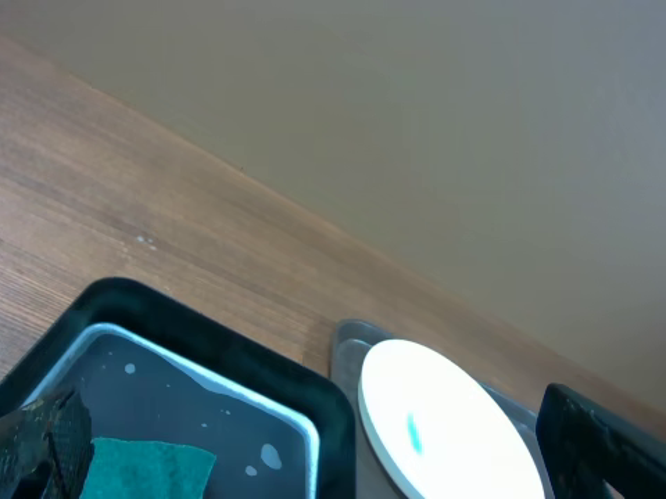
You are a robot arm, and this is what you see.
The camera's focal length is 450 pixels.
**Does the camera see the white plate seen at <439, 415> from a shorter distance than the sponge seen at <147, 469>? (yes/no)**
No.

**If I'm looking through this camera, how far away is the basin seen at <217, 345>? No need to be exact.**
Roughly 29 centimeters.

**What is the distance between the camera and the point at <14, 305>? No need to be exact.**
Depth: 26 centimeters.

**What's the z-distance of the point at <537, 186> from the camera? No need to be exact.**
60 centimeters, roughly.

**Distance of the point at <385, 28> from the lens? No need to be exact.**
The point at <385, 28> sits about 51 centimeters away.

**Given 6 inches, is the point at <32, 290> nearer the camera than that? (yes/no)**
No.

